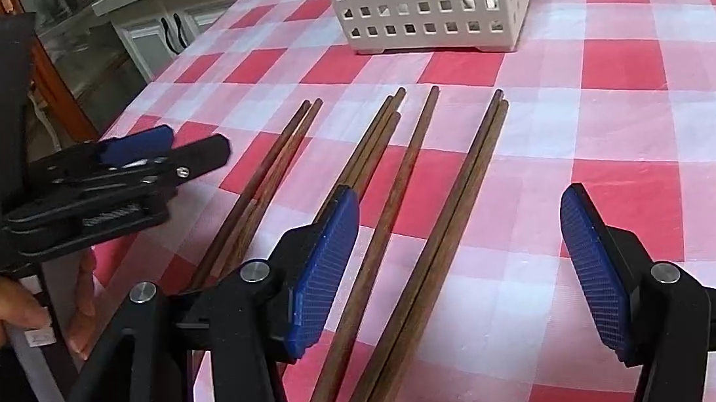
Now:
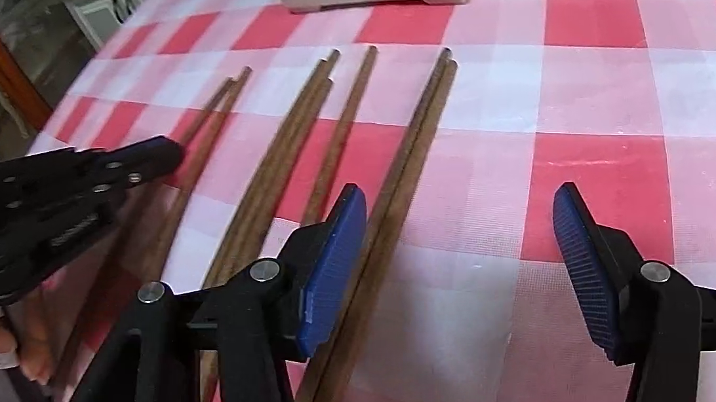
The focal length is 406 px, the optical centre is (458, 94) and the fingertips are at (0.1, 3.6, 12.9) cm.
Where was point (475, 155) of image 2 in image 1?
[523, 176]
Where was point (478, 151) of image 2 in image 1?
[526, 173]
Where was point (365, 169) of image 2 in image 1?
[431, 187]
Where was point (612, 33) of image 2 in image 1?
[638, 78]
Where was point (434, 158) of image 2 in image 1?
[490, 178]
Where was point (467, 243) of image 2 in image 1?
[516, 245]
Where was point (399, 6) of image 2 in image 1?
[456, 52]
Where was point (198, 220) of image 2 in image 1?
[276, 226]
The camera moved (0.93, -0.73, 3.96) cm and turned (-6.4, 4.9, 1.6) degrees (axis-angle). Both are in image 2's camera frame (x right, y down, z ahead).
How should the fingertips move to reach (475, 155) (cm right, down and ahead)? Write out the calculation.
Same point in image 1: (523, 176)
Lens distortion: small
Without the rotation = (523, 176) rotated by (6.4, -4.9, -1.6) degrees = (489, 128)
Parallax in y = 128 − 155 = -27 px
Pixels from centre = 128 − 94 = 34 px
Depth = (focal length × move down − pixels from centre × move ahead) / parallax = (406 × (-0.73) − 34 × 3.96) / (-27) = (-296.38 − 134.64) / (-27) = -431.02 / (-27) = 16.0 cm
Right of the camera = (x − centre x) × depth / focal length = (475 − 458) × 16.0 / 406 = 0.7 cm
Down from the camera = (y − centre y) × depth / focal length = (155 − 94) × 16.0 / 406 = 2.4 cm
Offset = (right, down, depth) − fingertips = (0.7, 2.4, 16.0) − (0.1, 3.6, 12.9) = (0.6, -1.2, 3.1) cm
Would closing now pinch that exact spot? no
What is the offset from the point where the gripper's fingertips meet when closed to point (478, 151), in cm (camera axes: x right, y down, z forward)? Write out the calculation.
Same point in image 1: (526, 173)
Lens distortion: small
Without the rotation = (526, 173) rotated by (6.4, -4.9, -1.6) degrees = (491, 125)
Parallax in y = 125 − 151 = -26 px
Pixels from centre = 125 − 94 = 31 px
Depth = (focal length × move down − pixels from centre × move ahead) / parallax = (406 × (-0.73) − 31 × 3.96) / (-26) = (-296.38 − 122.76) / (-26) = -419.14 / (-26) = 16.1 cm
Right of the camera = (x − centre x) × depth / focal length = (478 − 458) × 16.1 / 406 = 0.8 cm
Down from the camera = (y − centre y) × depth / focal length = (151 − 94) × 16.1 / 406 = 2.3 cm
Offset = (right, down, depth) − fingertips = (0.8, 2.3, 16.1) − (0.1, 3.6, 12.9) = (0.7, -1.3, 3.2) cm
Would closing now pinch that exact spot? no
